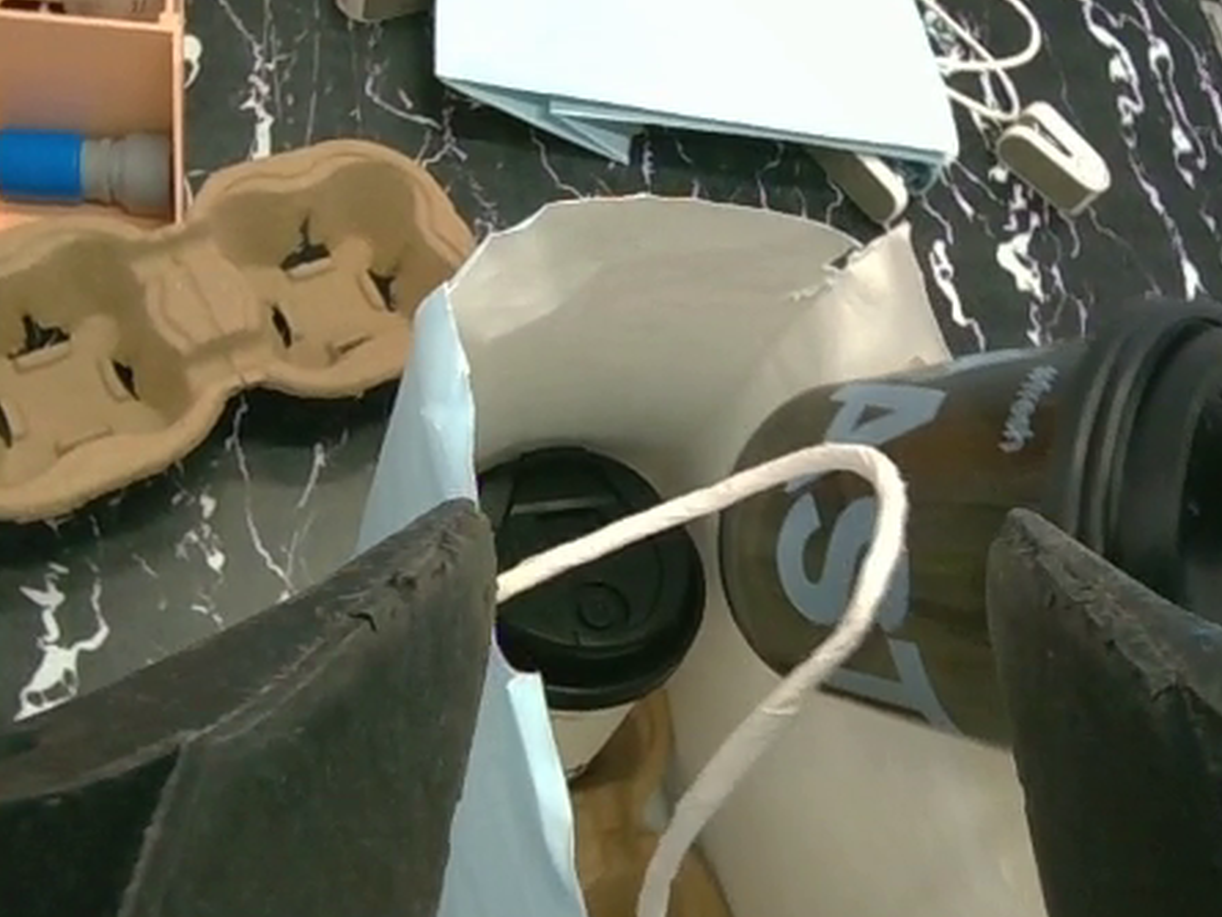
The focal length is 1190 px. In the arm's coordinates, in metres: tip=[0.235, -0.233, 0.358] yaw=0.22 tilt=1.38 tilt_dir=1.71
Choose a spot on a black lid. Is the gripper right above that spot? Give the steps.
Black lid: pixel (594, 630)
Spot straight below the gripper: (383, 846)
Error right in the image ≈ 0.037 m
Error up in the image ≈ 0.047 m
Image right, in the arm's axes = (cos(yaw), sin(yaw)) = (cos(0.22), sin(0.22)) = (0.976, 0.218)
Image up, in the arm's axes = (-sin(yaw), cos(yaw)) = (-0.218, 0.976)
Move = error right · image right + error up · image up = 0.037 · (0.976, 0.218) + 0.047 · (-0.218, 0.976) = (0.026, 0.054) m
New position = tip + move = (0.235, -0.233) + (0.026, 0.054) = (0.261, -0.179) m
Distance to move = √(0.026² + 0.054²) = 0.060 m
Lined up (within 0.02 m)? 0.060 ≥ 0.02, so no
